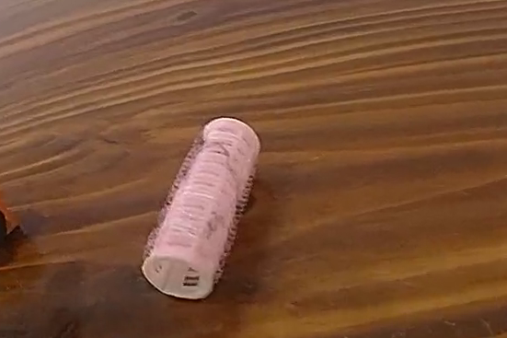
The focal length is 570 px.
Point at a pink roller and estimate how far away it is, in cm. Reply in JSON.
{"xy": [189, 243], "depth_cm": 17.8}
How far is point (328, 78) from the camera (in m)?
0.278
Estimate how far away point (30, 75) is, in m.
0.363
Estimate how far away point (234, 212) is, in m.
0.200
